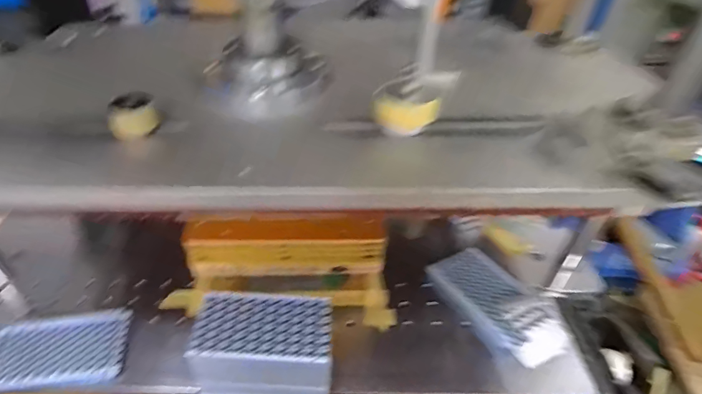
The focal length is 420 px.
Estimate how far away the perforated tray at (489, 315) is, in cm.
44.7
